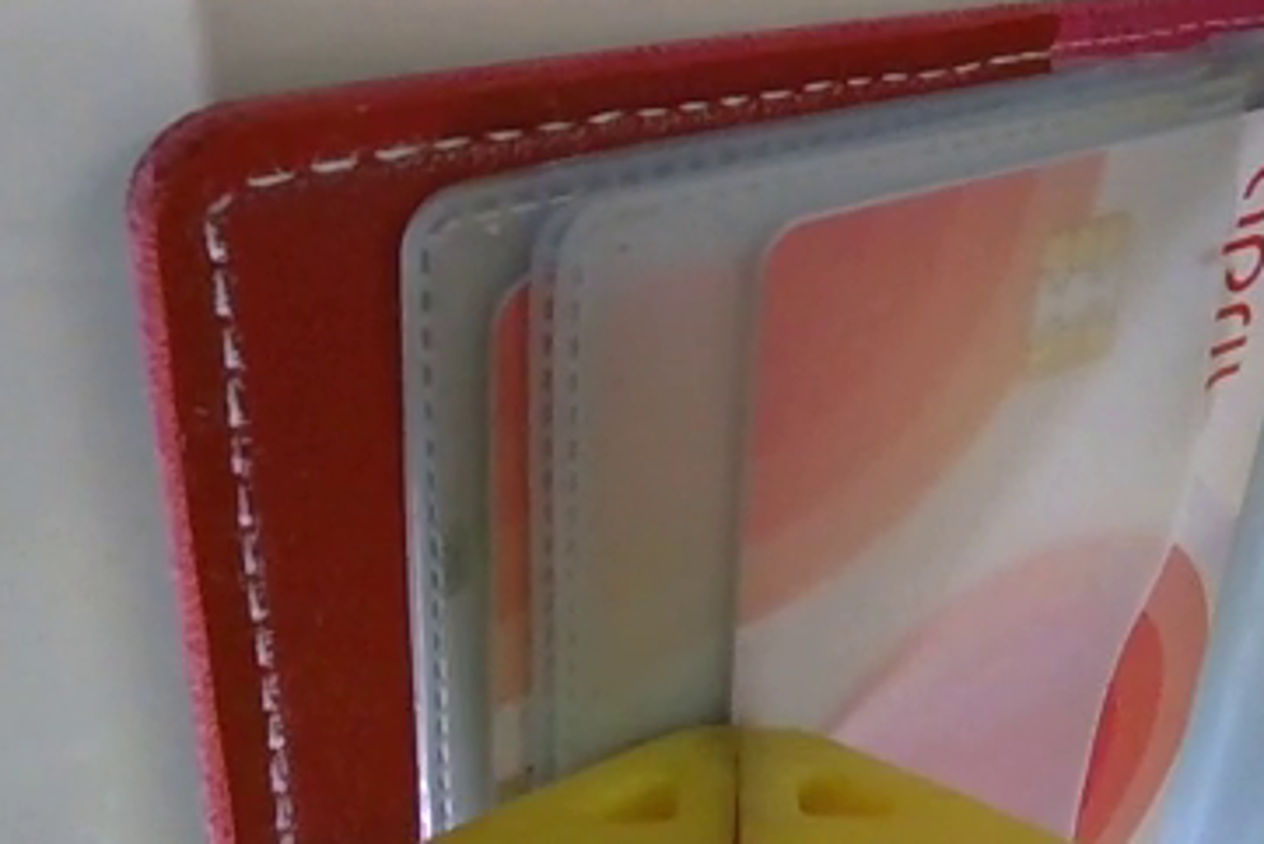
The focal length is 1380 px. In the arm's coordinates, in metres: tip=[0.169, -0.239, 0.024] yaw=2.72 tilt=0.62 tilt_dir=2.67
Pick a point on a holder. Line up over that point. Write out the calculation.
Holder: pixel (278, 397)
Spot straight below the gripper: (664, 721)
Gap right in the picture ~ -0.024 m
Gap up in the picture ~ 0.039 m
Picture right, in the arm's axes = (cos(yaw), sin(yaw)) = (cos(2.72), sin(2.72)) = (-0.912, 0.409)
Picture up, in the arm's axes = (-sin(yaw), cos(yaw)) = (-0.409, -0.912)
Move = gap right * picture right + gap up * picture up = -0.024 * (-0.912, 0.409) + 0.039 * (-0.409, -0.912) = (0.006, -0.045) m
Goal = tip + move = (0.169, -0.239) + (0.006, -0.045) = (0.175, -0.284) m
Distance to move = sqrt(0.006**2 + (-0.045)**2) = 0.045 m
Lined up to begin with (within 0.02 m)? 0.045 >= 0.02, so no
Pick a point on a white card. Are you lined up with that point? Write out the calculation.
White card: pixel (996, 397)
Spot straight below the gripper: (664, 721)
Gap right in the picture ~ 0.023 m
Gap up in the picture ~ 0.022 m
Picture right, in the arm's axes = (cos(yaw), sin(yaw)) = (cos(2.72), sin(2.72)) = (-0.912, 0.409)
Picture up, in the arm's axes = (-sin(yaw), cos(yaw)) = (-0.409, -0.912)
Move = gap right * picture right + gap up * picture up = 0.023 * (-0.912, 0.409) + 0.022 * (-0.409, -0.912) = (-0.030, -0.011) m
Goal = tip + move = (0.169, -0.239) + (-0.030, -0.011) = (0.139, -0.250) m
Distance to move = sqrt((-0.030)**2 + (-0.011)**2) = 0.032 m
Lined up (within 0.02 m)? 0.032 >= 0.02, so no
